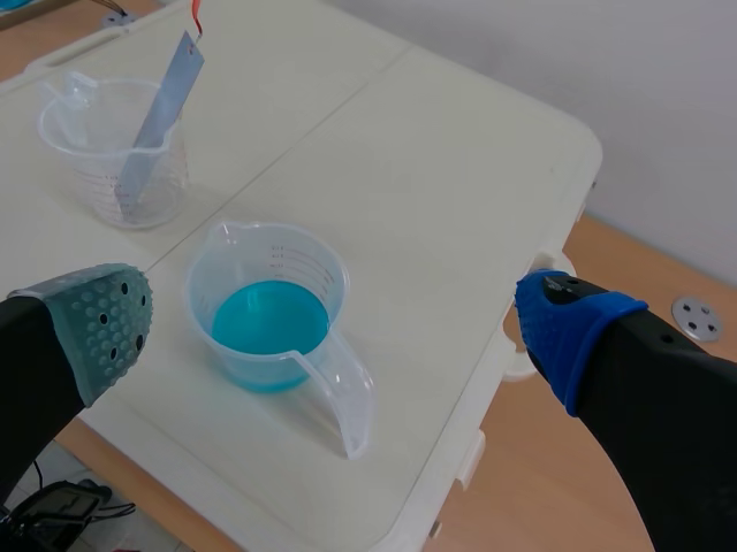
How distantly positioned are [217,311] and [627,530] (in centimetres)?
50.8

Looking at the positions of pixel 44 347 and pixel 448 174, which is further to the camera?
pixel 448 174

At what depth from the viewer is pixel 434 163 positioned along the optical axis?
47.0 centimetres

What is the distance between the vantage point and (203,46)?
20.56 inches

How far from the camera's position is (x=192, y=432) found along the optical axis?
0.293 m

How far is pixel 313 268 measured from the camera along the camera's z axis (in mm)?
303

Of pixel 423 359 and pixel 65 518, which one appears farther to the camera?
pixel 65 518

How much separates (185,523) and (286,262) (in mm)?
319

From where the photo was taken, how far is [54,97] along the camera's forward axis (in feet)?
1.067

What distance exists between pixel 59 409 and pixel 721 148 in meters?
0.780

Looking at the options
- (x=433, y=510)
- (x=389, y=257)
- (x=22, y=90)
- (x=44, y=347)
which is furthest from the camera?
(x=22, y=90)

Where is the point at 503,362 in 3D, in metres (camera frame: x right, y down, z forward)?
(0.102, 0.071, 0.357)

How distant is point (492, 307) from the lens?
1.255 ft

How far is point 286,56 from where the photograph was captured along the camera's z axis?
1.755ft

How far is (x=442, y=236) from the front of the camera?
1.372ft

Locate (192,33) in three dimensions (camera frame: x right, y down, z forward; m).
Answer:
(-0.218, -0.287, 0.532)

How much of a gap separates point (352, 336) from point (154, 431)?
0.149 meters

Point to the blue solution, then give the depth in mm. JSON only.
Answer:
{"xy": [263, 323], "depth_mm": 324}
